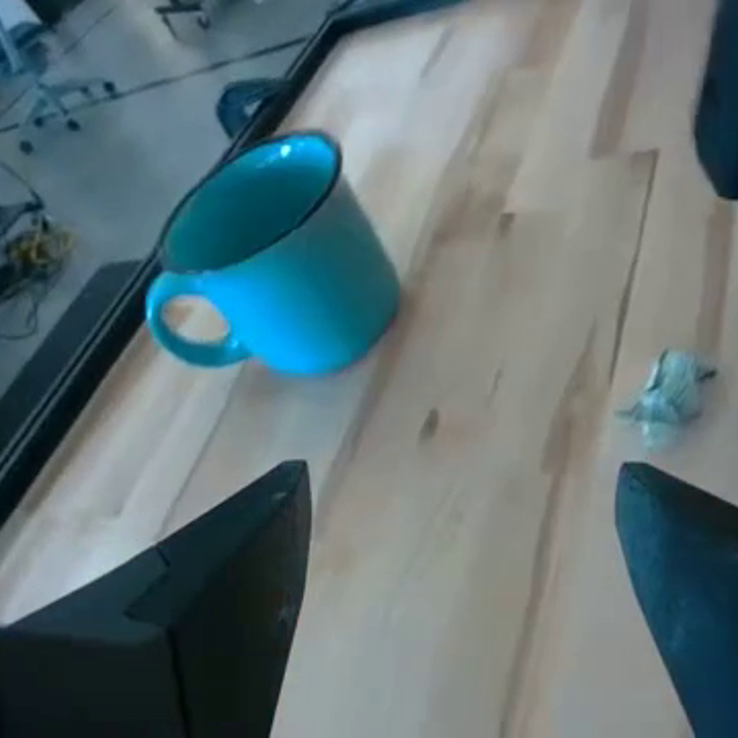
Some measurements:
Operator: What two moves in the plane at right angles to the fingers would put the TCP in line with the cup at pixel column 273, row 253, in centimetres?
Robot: 7.3 cm to the left, then 0.2 cm up
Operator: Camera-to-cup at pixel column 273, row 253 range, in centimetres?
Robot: about 31.4 cm
